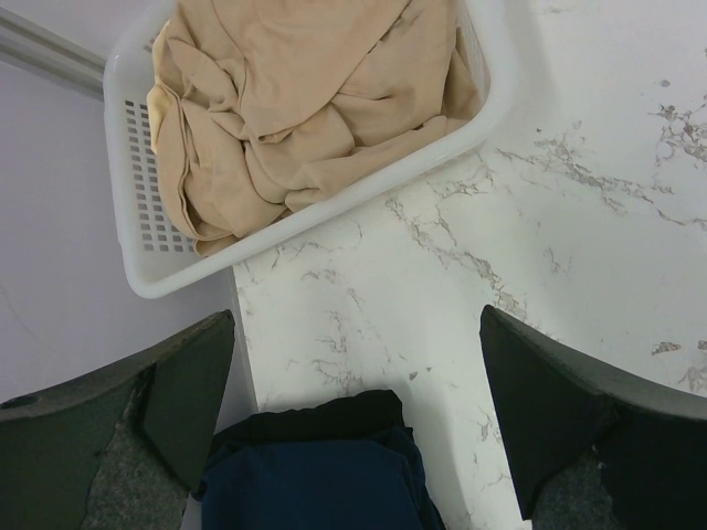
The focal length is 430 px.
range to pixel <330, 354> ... 0.391 metres.
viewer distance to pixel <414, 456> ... 0.291 metres.
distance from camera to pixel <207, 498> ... 0.358 metres.
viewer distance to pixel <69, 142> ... 0.403 metres.
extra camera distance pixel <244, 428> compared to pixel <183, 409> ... 0.286 metres.
